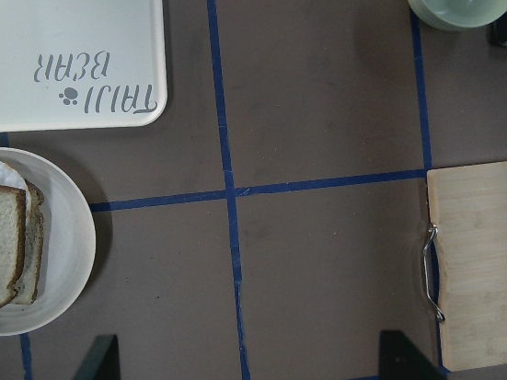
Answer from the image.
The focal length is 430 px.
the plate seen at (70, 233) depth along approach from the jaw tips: 313 millimeters
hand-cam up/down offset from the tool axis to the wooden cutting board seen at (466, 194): 12 millimeters up
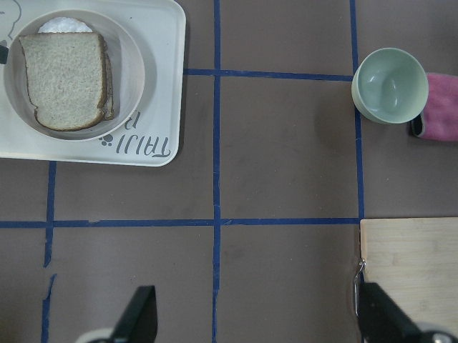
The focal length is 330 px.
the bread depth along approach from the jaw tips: 322 millimeters
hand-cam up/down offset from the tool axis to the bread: 158 millimeters up
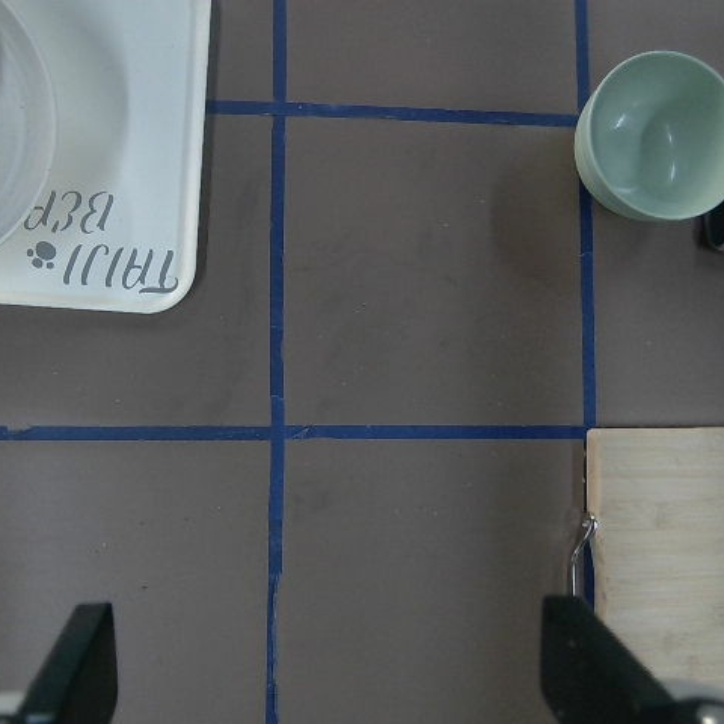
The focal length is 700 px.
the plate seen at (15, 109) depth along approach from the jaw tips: 342 millimeters
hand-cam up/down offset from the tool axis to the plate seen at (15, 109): 194 millimeters up
